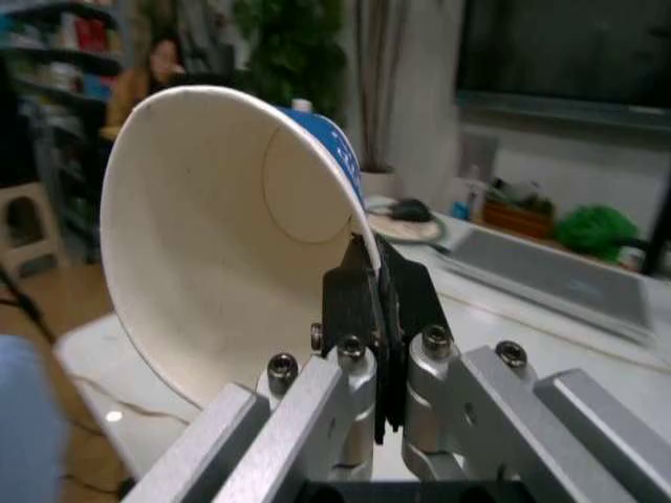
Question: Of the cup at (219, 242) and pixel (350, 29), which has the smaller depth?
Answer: The cup at (219, 242) is the nearer one.

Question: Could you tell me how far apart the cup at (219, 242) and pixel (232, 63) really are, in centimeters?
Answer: They're about 333.3 centimeters apart.

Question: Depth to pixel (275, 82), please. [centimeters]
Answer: Approximately 259.1 centimeters.

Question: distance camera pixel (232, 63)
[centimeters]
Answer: About 312.9 centimeters from the camera.

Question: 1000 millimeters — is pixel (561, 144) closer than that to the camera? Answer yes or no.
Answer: no

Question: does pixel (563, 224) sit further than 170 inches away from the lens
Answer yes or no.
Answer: no

